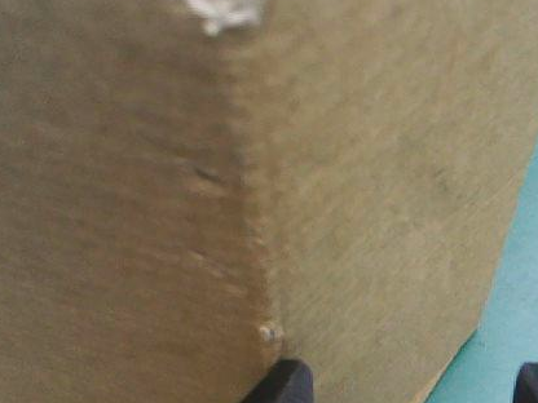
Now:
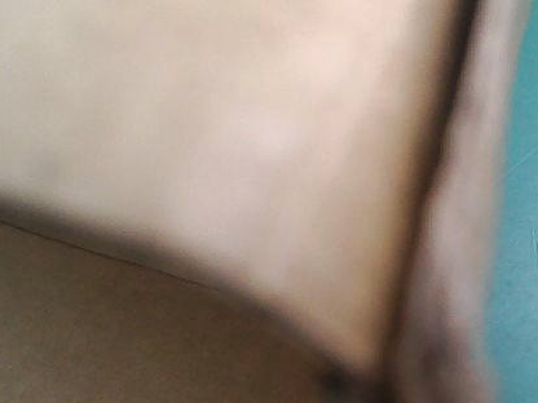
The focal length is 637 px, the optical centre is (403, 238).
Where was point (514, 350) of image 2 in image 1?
[511, 298]
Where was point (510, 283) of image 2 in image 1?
[517, 246]
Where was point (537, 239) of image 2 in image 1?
out of view
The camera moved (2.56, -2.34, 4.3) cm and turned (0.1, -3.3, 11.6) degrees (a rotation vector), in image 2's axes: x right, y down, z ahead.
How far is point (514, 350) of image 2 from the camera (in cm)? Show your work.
In image 1: (511, 298)
Lens distortion: small
Corrected for the turn = (511, 298) rotated by (-0.1, 3.3, -11.6) degrees = (559, 273)
Parallax in y = 273 - 350 = -77 px
Pixels from centre = 273 - 238 = 35 px
Depth = (focal length * move down - pixels from centre * move ahead) / parallax = (637 * (-2.34) - 35 * 4.3) / (-77) = (-1490.58 - 150.5) / (-77) = -1641.08 / (-77) = 21.3 cm
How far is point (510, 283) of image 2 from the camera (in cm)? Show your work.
In image 1: (517, 246)
Lens distortion: small
Corrected for the turn = (517, 246) rotated by (-0.1, 3.3, -11.6) degrees = (554, 220)
Parallax in y = 220 - 283 = -63 px
Pixels from centre = 220 - 238 = -18 px
Depth = (focal length * move down - pixels from centre * move ahead) / parallax = (637 * (-2.34) - (-18) * 4.3) / (-63) = (-1490.58 - (-77.4)) / (-63) = -1413.18 / (-63) = 22.4 cm
